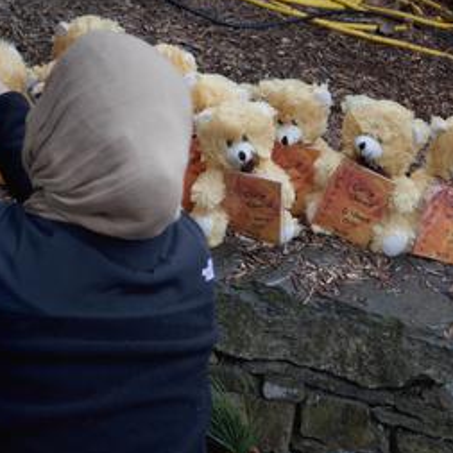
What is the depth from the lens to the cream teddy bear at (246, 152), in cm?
301.0
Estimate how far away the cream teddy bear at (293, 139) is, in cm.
310.5
